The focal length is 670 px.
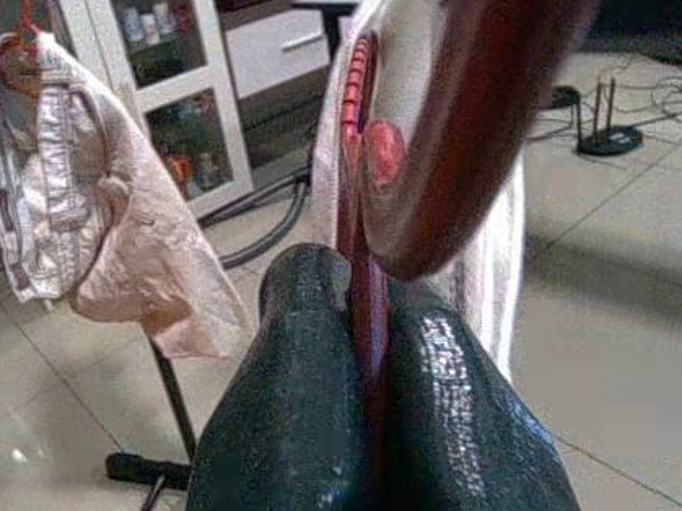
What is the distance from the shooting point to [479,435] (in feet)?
0.21

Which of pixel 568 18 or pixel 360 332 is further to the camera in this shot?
pixel 360 332

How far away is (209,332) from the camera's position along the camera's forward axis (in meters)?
0.80

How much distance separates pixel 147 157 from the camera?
2.354 feet

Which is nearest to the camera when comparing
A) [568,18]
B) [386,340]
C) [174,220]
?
[568,18]

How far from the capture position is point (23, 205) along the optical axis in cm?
77.5

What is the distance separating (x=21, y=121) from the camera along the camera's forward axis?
76.0 cm

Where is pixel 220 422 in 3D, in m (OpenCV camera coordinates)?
(-0.012, 0.016, 0.065)

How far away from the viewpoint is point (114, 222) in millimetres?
762

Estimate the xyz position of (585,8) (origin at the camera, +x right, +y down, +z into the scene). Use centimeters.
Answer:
(2.0, -2.0, 5.4)

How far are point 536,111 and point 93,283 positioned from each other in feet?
2.63

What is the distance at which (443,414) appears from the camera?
0.06 meters

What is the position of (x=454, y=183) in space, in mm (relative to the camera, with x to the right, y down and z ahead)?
(10, -7, 61)

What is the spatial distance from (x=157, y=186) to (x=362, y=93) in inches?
24.26

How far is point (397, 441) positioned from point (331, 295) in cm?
2.0

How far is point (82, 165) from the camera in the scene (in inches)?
29.18

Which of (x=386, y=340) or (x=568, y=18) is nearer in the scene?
(x=568, y=18)

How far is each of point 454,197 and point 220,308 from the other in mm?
758

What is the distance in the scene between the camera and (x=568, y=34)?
2.16 inches

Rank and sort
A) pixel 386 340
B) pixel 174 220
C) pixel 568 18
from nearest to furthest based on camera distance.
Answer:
pixel 568 18 → pixel 386 340 → pixel 174 220
